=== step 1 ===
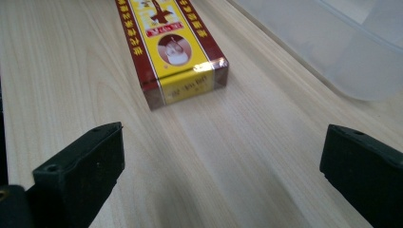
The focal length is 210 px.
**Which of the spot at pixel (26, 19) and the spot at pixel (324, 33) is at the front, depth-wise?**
The spot at pixel (324, 33).

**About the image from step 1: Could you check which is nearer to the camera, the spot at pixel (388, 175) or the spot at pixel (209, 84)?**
The spot at pixel (388, 175).

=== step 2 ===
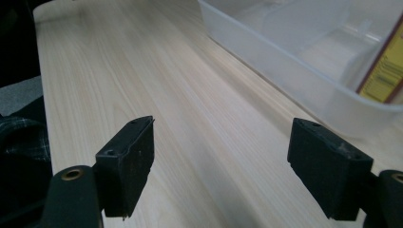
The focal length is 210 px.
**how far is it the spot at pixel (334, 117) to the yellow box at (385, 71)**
4.3cm.

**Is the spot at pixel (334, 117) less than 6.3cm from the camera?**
No.

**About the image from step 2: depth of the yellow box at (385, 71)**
14.0cm.

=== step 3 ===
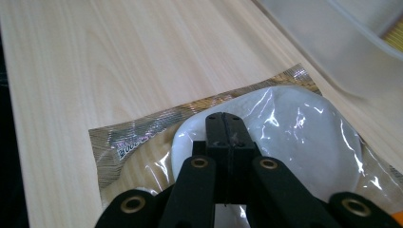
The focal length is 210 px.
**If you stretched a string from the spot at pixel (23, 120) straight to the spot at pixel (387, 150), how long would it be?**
24.9cm.

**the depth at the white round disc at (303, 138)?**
10.9cm.

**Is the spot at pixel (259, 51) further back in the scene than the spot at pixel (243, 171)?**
Yes.

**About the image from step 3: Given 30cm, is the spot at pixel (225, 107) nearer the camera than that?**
Yes.

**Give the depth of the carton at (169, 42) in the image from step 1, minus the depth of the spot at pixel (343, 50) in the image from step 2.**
-7.9cm.

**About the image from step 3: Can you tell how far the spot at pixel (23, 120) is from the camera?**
14.8cm.

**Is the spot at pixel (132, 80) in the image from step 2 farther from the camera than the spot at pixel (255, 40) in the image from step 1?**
Yes.

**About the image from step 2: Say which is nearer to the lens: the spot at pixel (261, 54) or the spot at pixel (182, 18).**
The spot at pixel (261, 54).

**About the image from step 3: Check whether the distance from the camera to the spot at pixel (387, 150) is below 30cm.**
Yes.

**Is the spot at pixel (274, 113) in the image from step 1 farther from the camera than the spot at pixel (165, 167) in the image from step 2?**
No.

